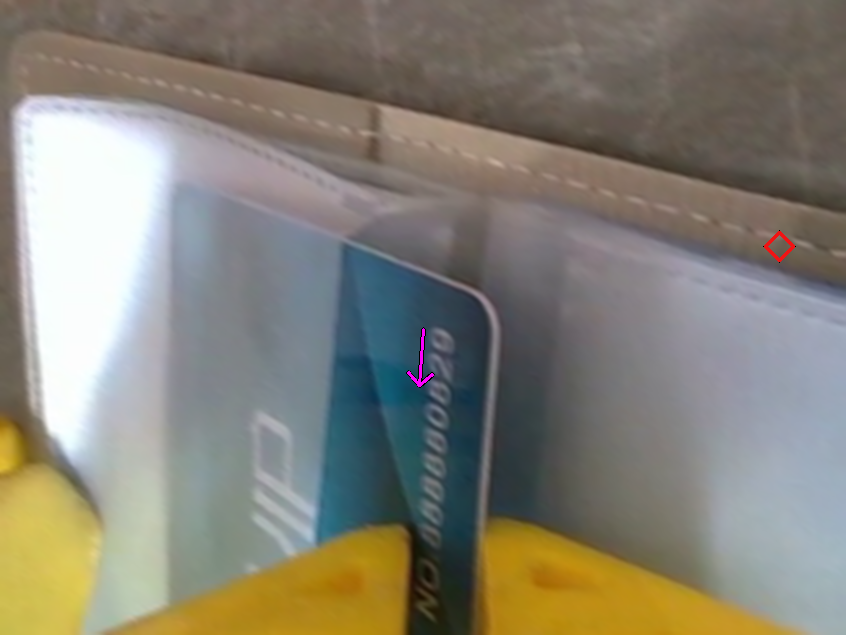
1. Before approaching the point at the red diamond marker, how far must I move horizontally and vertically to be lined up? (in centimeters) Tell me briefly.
Shift 2.8cm right and 3.0cm up.
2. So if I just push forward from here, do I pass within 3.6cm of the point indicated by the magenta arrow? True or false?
true
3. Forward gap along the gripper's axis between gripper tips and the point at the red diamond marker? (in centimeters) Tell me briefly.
0.8cm in the pointing direction.
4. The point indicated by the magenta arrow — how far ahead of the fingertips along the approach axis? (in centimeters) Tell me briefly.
0.6cm along the approach axis.
